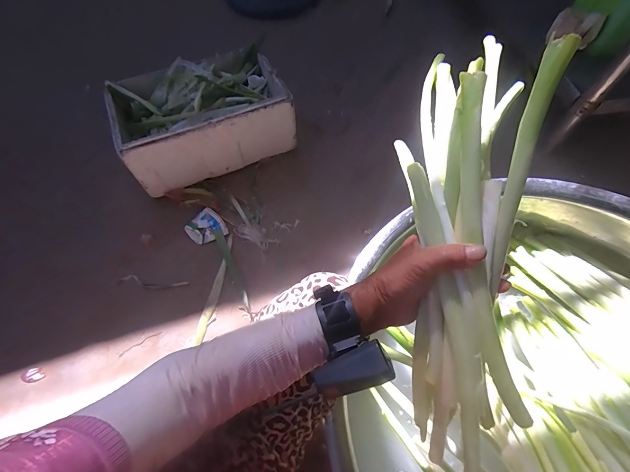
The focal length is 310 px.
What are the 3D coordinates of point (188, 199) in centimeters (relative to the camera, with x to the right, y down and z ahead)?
(-39.6, -11.4, 97.7)

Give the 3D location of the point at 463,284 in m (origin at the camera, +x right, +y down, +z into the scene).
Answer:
(0.135, 0.044, 0.284)

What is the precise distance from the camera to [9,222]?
0.91 m

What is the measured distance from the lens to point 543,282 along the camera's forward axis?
62.3cm

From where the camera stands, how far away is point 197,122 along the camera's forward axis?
35.63 inches

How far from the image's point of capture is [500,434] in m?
0.48

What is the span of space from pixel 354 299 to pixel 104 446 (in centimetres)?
21.6

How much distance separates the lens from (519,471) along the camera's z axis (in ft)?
1.51

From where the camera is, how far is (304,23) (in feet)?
5.79

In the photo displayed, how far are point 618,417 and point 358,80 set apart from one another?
4.594ft

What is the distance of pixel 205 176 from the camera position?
0.99 m

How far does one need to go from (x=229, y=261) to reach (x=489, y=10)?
173.0 cm

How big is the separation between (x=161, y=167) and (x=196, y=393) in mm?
796

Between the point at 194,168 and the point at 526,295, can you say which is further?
the point at 194,168

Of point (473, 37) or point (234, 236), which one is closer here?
point (234, 236)

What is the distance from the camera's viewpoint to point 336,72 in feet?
4.71

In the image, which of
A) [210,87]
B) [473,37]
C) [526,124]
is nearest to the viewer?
[526,124]

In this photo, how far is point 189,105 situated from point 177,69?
215 millimetres

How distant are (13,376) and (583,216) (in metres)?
1.22

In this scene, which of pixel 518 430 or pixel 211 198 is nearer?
pixel 518 430

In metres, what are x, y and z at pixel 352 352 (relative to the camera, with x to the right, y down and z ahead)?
(0.035, 0.108, 0.288)

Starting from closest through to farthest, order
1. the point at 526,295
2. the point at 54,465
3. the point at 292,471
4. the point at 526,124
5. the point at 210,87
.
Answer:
1. the point at 54,465
2. the point at 526,124
3. the point at 292,471
4. the point at 526,295
5. the point at 210,87

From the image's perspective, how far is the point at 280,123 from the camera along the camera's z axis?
37.31 inches
